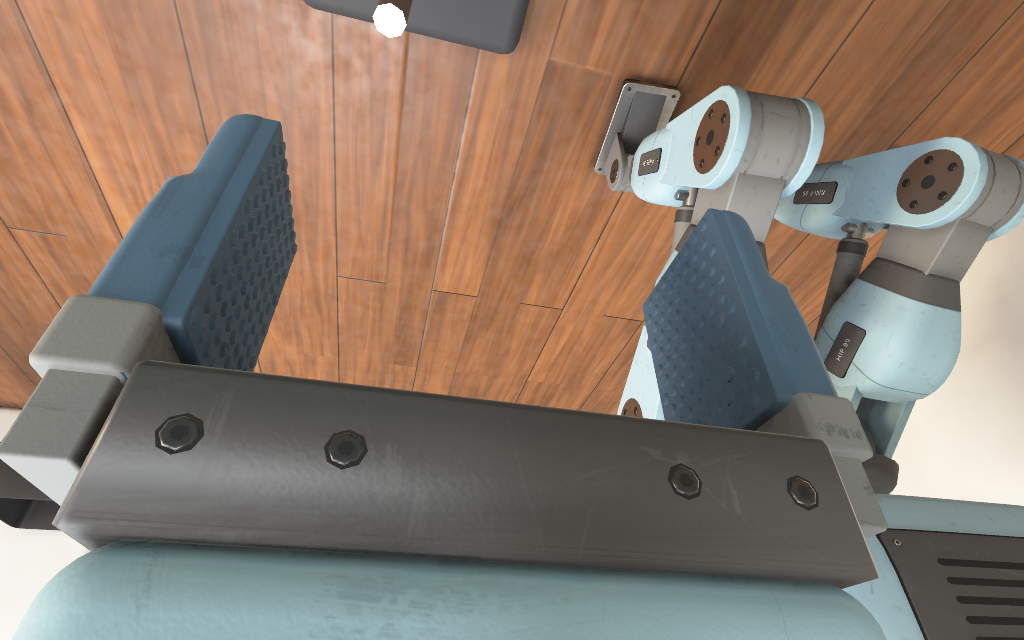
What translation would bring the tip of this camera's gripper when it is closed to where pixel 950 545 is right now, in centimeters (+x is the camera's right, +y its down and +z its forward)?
(40.9, 23.0, 35.6)

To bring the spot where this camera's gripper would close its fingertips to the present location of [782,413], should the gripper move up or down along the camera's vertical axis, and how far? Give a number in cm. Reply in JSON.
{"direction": "down", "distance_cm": 3.9}

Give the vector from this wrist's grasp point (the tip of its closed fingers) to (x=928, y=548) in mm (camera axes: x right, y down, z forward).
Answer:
(382, 229, 347)

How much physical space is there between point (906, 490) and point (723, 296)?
187.1 centimetres

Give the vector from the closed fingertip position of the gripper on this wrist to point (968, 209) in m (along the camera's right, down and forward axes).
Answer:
(0.628, -0.129, 0.589)

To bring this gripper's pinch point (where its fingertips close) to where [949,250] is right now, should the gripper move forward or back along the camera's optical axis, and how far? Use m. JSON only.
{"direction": "forward", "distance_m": 0.620}

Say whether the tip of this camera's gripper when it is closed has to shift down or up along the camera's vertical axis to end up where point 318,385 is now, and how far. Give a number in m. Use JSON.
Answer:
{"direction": "down", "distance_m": 0.030}

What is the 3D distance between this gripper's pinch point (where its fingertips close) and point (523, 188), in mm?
1222

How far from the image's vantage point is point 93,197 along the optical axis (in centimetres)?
131.3

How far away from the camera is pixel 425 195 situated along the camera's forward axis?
1.325m

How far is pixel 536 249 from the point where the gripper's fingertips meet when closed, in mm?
1363

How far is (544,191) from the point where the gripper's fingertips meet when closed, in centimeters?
123.1

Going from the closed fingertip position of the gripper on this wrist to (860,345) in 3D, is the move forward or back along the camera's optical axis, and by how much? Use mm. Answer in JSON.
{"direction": "forward", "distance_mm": 673}

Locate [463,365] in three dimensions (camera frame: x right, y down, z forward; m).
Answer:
(-0.179, 0.168, 1.941)

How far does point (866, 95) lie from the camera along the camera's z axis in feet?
3.715

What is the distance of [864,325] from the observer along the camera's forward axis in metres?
0.802

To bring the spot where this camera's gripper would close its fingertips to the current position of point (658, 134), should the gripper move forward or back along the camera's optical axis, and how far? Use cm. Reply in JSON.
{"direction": "forward", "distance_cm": 74.4}

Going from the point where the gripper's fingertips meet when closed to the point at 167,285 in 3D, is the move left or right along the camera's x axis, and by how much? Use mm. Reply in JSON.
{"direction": "left", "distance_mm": 45}

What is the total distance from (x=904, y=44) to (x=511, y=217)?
898 mm

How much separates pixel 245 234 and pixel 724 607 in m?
0.092
